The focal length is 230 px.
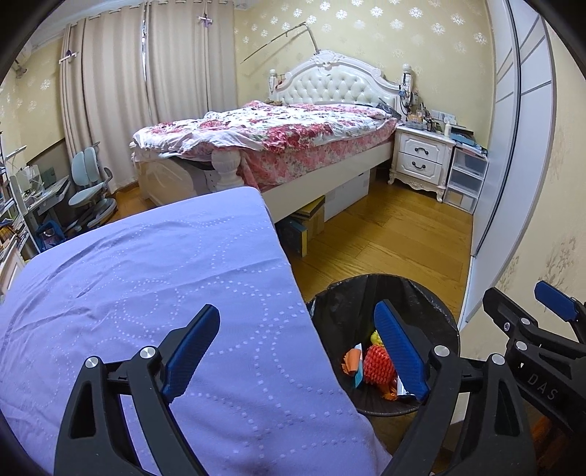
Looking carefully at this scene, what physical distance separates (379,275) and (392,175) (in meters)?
1.710

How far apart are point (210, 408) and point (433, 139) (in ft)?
6.456

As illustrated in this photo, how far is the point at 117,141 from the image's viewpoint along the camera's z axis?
1.791 metres

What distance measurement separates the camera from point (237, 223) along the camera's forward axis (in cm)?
32.9

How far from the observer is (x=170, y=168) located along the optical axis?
0.992 metres

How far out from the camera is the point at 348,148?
1169mm

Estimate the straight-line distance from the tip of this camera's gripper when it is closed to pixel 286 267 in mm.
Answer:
124

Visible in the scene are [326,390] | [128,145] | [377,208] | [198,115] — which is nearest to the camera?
[326,390]

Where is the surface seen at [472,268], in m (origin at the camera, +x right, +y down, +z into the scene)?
(1.016, 0.124, 0.985)

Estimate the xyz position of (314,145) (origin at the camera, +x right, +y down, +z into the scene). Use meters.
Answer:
(0.084, -0.435, 0.895)

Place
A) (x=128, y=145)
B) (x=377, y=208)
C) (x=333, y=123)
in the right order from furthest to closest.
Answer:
(x=128, y=145), (x=377, y=208), (x=333, y=123)

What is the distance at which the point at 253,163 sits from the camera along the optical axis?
0.709 m

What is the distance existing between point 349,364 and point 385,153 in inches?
68.56

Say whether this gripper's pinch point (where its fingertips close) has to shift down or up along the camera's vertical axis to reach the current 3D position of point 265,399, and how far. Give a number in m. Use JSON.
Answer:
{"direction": "down", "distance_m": 0.080}

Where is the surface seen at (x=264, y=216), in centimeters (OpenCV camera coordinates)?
(-4.6, -4.6, 34.0)

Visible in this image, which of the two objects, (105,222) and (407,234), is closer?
(407,234)

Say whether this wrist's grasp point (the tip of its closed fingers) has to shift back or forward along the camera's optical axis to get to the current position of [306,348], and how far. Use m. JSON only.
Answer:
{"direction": "forward", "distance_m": 0.043}

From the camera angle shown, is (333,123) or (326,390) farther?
(333,123)

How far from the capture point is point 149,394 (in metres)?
0.048

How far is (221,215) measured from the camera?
13.86 inches

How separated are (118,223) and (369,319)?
21.95 inches

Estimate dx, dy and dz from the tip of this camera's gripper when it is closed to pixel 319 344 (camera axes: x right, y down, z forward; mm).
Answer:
(21, 48, 46)

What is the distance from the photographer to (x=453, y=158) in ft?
4.525

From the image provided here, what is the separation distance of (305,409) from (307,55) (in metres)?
3.086

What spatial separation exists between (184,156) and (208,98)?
98.12 inches

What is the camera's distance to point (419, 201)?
161.6 centimetres

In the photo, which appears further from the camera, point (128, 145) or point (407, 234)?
point (128, 145)
